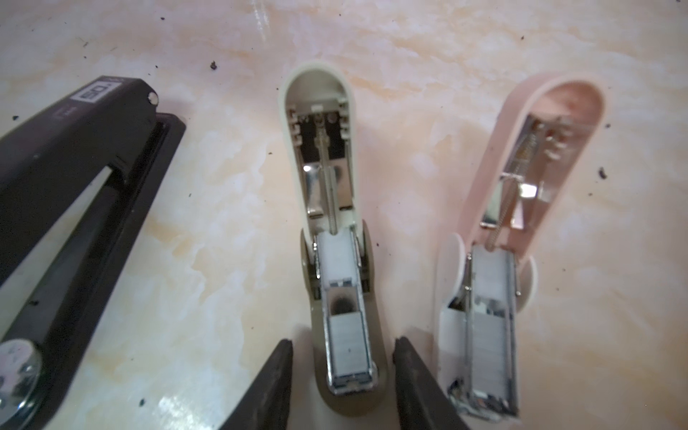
Depth to the point at x=457, y=204, please. I need it in meters. Roughly is fine. 0.13 m
Estimate how far from the lens the beige stapler at x=335, y=239 is. I need it in meters. Roughly is fine. 0.10 m
Please tell me the depth of the pink stapler at x=522, y=208 as seen from the camera. I need it in meters. Roughly is fine. 0.08 m
the camera and the black stapler at x=74, y=194 less than 0.16 m apart? Yes or no? Yes
How far does the point at x=180, y=243 lie from the point of view of this shot, in meters? Roughly is fine. 0.12 m
What's the straight distance from the point at x=285, y=374 over to the pink stapler at x=522, y=208, in meters? Roughly is fine. 0.10 m
How far away does the point at x=93, y=344 sit from the point where this was shot, in meters? Roughly is fine. 0.10 m
Who's closer to the camera, the point at x=285, y=374 or the point at x=212, y=219? The point at x=285, y=374
